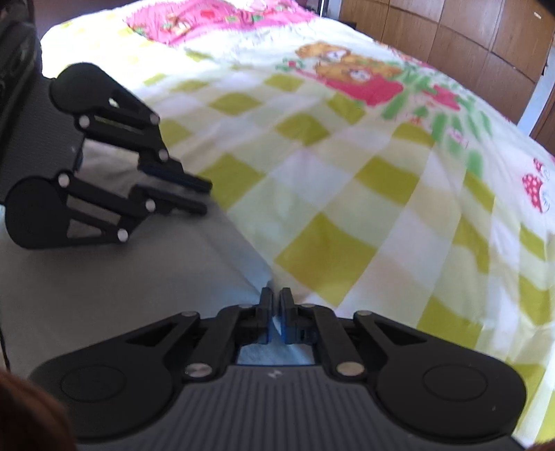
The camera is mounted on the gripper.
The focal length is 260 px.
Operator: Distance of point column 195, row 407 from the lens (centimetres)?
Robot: roughly 4.0 centimeters
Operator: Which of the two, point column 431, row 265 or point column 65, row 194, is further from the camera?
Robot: point column 431, row 265
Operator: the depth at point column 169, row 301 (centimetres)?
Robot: roughly 15.3 centimeters
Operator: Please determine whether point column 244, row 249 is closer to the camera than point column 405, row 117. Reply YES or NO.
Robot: YES
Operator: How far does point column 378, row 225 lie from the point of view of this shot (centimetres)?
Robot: roughly 20.2 centimeters
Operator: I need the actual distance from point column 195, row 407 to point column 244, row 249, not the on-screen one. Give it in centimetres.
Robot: roughly 14.4 centimeters
